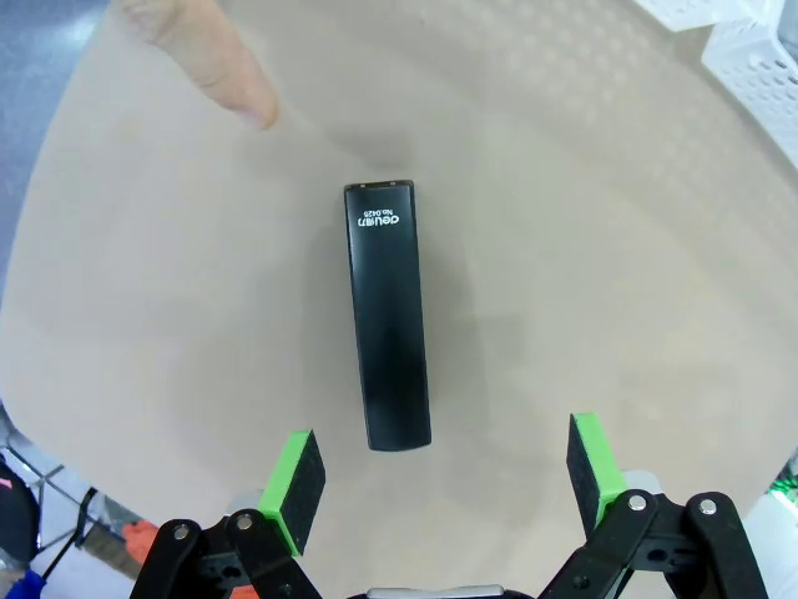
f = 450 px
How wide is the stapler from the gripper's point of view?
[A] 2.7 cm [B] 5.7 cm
A
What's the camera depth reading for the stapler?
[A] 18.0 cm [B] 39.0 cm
A
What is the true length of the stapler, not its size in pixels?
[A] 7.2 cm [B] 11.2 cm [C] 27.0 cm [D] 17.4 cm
B
